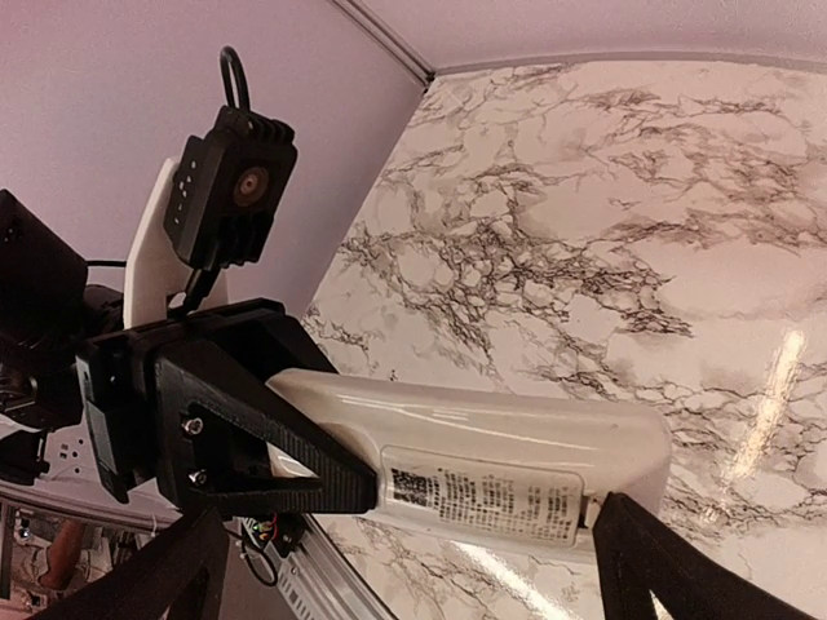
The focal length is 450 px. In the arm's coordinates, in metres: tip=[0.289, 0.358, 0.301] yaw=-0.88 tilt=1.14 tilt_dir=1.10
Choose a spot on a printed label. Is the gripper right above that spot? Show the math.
Printed label: pixel (481, 497)
Where the gripper would land: (470, 529)
Offset right in the picture ≈ 0.006 m
Offset up in the picture ≈ 0.008 m
Picture right, in the arm's axes = (cos(yaw), sin(yaw)) = (cos(-0.88), sin(-0.88)) = (0.637, -0.771)
Picture up, in the arm's axes = (-sin(yaw), cos(yaw)) = (0.771, 0.637)
Move = offset right · picture right + offset up · picture up = 0.006 · (0.637, -0.771) + 0.008 · (0.771, 0.637) = (0.010, 0.000) m
Target = tip + move = (0.289, 0.358) + (0.010, 0.000) = (0.299, 0.358) m
Length of the move = √(0.010² + 0.000²) = 0.010 m
Lined up (within 0.02 m)? 0.010 < 0.02, so yes
